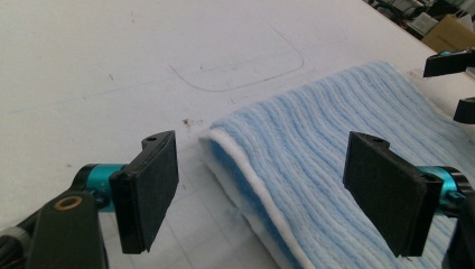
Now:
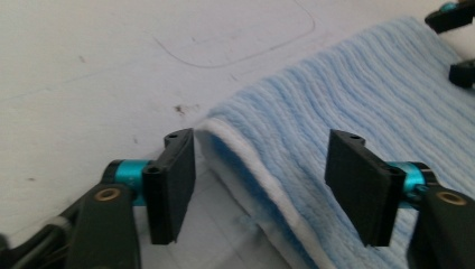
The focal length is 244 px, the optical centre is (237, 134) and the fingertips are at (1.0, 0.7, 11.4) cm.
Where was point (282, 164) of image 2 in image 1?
[266, 169]
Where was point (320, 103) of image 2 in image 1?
[302, 126]
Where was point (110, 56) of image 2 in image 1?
[133, 76]
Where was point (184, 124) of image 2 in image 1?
[189, 134]
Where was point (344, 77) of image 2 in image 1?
[324, 107]
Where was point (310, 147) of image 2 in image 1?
[291, 159]
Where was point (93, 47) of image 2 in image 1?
[120, 68]
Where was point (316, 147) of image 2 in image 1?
[295, 159]
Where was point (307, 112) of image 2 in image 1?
[290, 132]
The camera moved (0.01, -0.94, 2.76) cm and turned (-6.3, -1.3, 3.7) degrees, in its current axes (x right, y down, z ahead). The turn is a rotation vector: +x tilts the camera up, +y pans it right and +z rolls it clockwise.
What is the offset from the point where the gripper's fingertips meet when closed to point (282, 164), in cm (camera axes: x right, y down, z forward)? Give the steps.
Match in image 1: (266, 169)
Lens distortion: small
With the camera's turn undone = (266, 169) rotated by (6.3, 1.3, -3.7) degrees = (273, 140)
Shift in y = 140 - 164 = -24 px
Pixels from centre = 140 - 134 = 6 px
Depth = (focal length * move down - pixels from centre * move ahead) / shift = (244 * (-0.94) - 6 * 2.76) / (-24) = (-229.36 - 16.56) / (-24) = -245.92 / (-24) = 10.2 cm
Right of the camera = (x - centre x) * depth / focal length = (282 - 237) * 10.2 / 244 = 1.9 cm
Down from the camera = (y - centre y) * depth / focal length = (164 - 134) * 10.2 / 244 = 1.3 cm
Offset = (right, down, depth) - fingertips = (1.9, 1.3, 10.2) - (1.0, 0.7, 11.4) = (0.9, 0.6, -1.2) cm
Would the fingertips close on that exact spot? yes
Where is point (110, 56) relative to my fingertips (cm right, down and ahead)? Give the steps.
Match in image 1: (133, 76)
Lens distortion: small
With the camera's turn undone = (133, 76) rotated by (6.3, 1.3, -3.7) degrees = (132, 54)
Shift in x = 132 - 110 = 22 px
Pixels from centre = 132 - 237 = -105 px
Depth = (focal length * move right - pixels from centre * move ahead) / shift = (244 * 0.01 - (-105) * 2.76) / 22 = (2.44 - (-289.8)) / 22 = 292.24 / 22 = 13.3 cm
Right of the camera = (x - centre x) * depth / focal length = (110 - 237) * 13.3 / 244 = -6.9 cm
Down from the camera = (y - centre y) * depth / focal length = (56 - 134) * 13.3 / 244 = -4.3 cm
Offset = (right, down, depth) - fingertips = (-6.9, -4.3, 13.3) - (1.0, 0.7, 11.4) = (-7.9, -5.0, 1.9) cm
Would the fingertips close on that exact spot? no
